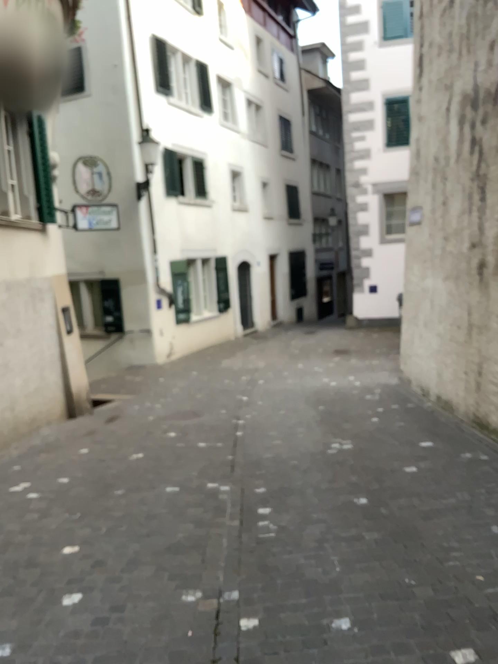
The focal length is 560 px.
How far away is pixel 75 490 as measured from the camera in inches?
181

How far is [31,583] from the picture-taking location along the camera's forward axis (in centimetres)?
299

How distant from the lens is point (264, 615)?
2.58 meters

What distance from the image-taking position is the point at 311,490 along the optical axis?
4.28 m

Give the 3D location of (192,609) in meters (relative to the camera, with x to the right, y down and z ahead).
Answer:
(-0.27, 1.36, 2.67)

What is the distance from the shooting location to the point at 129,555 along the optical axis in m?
3.31

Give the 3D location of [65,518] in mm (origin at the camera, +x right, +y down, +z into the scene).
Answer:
(-1295, 1373, 3953)

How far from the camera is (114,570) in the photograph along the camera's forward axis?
3111 millimetres

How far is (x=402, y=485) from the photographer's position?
421cm

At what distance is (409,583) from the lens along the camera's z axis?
2.74 m

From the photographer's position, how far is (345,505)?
3891mm

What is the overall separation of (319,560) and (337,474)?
154 cm

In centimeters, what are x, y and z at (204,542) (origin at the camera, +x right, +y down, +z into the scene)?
(-27, 135, 346)

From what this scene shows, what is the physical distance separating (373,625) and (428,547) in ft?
2.84
